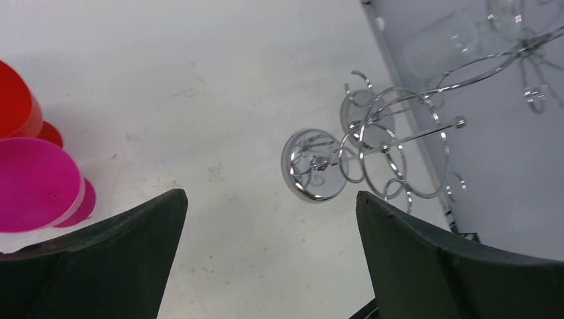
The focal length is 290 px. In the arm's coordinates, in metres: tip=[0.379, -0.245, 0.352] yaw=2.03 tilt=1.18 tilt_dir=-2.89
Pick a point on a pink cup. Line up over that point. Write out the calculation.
Pink cup: pixel (42, 179)
Spot straight below the gripper: (179, 219)
Error right in the picture ≈ -0.141 m
Error up in the picture ≈ 0.024 m
Picture right, in the arm's axes = (cos(yaw), sin(yaw)) = (cos(2.03), sin(2.03)) = (-0.443, 0.896)
Picture up, in the arm's axes = (-sin(yaw), cos(yaw)) = (-0.896, -0.443)
Move = error right × picture right + error up × picture up = -0.141 × (-0.443, 0.896) + 0.024 × (-0.896, -0.443) = (0.041, -0.137) m
Goal = tip + move = (0.379, -0.245) + (0.041, -0.137) = (0.420, -0.382) m
Length of the move = √(0.041² + (-0.137)²) = 0.143 m
Lined up before moving (within 0.02 m)? 0.143 ≥ 0.02, so no
